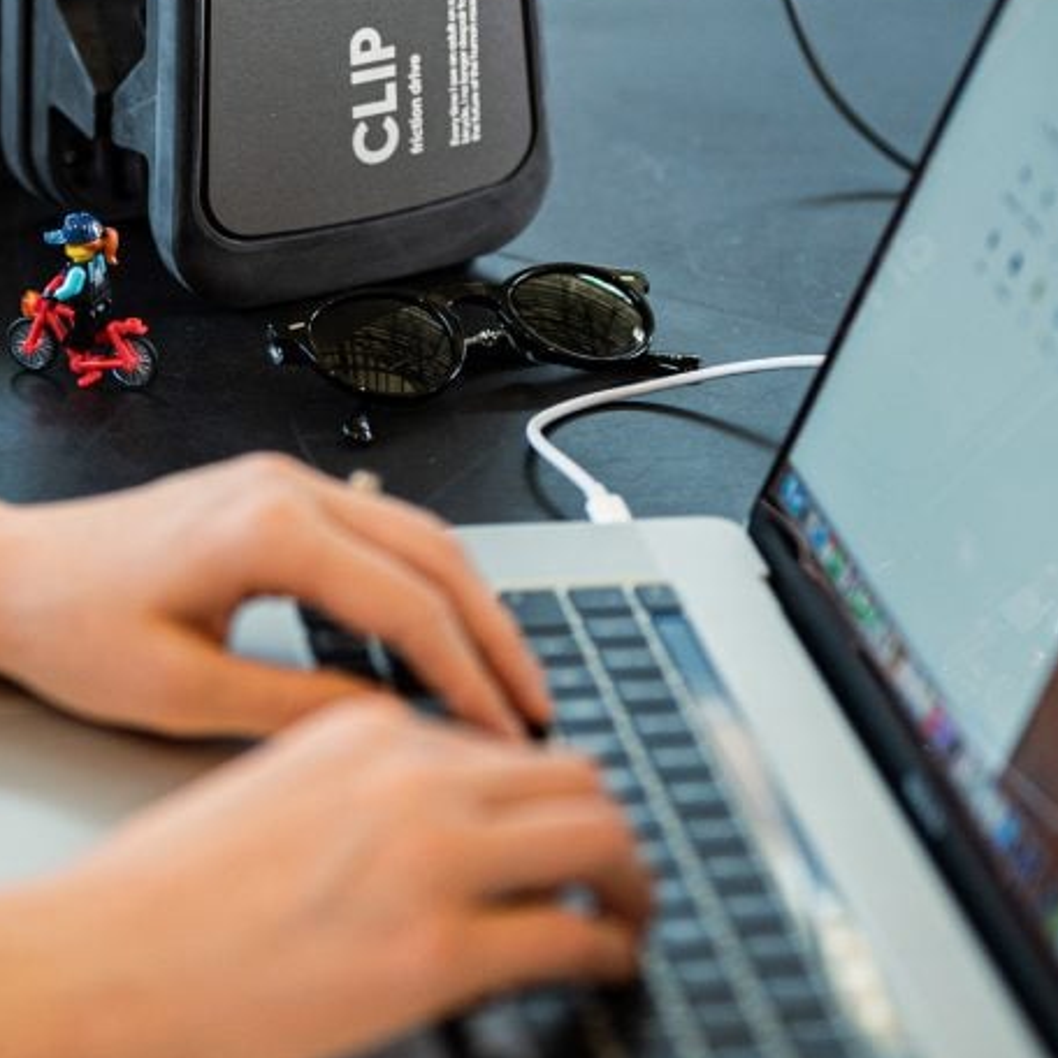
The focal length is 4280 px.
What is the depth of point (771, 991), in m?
1.09
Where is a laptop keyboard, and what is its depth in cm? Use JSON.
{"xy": [706, 931], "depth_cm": 110.2}
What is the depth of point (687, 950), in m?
1.09
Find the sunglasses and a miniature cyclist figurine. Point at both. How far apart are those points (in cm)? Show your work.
Sunglasses: pixel (469, 332), depth ≈ 144.1 cm
Miniature cyclist figurine: pixel (82, 307), depth ≈ 143.5 cm
Gap in the image plane ≈ 13.1 cm
Depth gap = 144.1 - 143.5 = 0.6 cm
Distance = √(gap in the image plane² + depth gap²) = √(13.1² + 0.6²) = 13.1 cm
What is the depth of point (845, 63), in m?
1.71
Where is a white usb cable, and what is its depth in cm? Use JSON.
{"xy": [613, 400], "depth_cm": 140.5}
